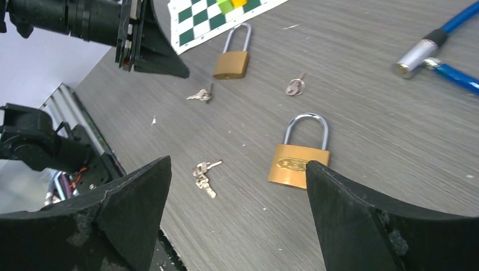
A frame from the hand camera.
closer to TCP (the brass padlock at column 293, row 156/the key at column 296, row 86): brass padlock
